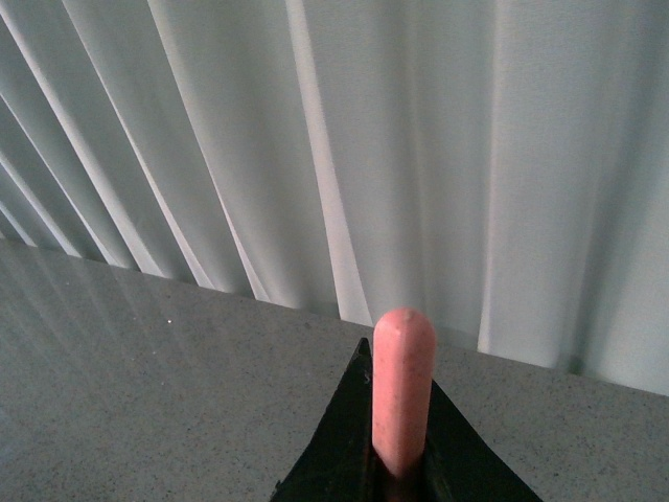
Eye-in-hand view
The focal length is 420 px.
**Question:** Is it the spot at column 573, row 151 or the spot at column 527, row 264 that's closer to the camera? Reply in plain English.
**Answer:** It looks like the spot at column 573, row 151 is nearer.

**Question:** Is it the spot at column 414, row 173 or the spot at column 8, row 378 that's closer to the camera? Reply in plain English.
**Answer:** It looks like the spot at column 414, row 173 is nearer.

**Question:** Is it the spot at column 142, row 153 or the spot at column 327, row 119 that's closer to the camera? Reply in plain English.
**Answer:** It looks like the spot at column 327, row 119 is nearer.

**Question:** Could you work out the distance between the spot at column 414, row 173 and the spot at column 527, row 264? A rough figure will do. Reply in plain English.
**Answer:** That's roughly 15cm.

**Question:** Estimate how far from the lens the spot at column 294, row 400 is. A rough figure will do. Reply in plain English.
**Answer:** It's 49cm away.

**Question:** Let me check the distance from the spot at column 327, row 119 to the spot at column 294, row 400. A rough figure will do. Reply in plain English.
**Answer:** That's roughly 31cm.

**Question:** distance from the spot at column 8, row 378 to the spot at column 573, row 151? A rough figure will do. Reply in plain English.
**Answer:** It comes to 79cm.

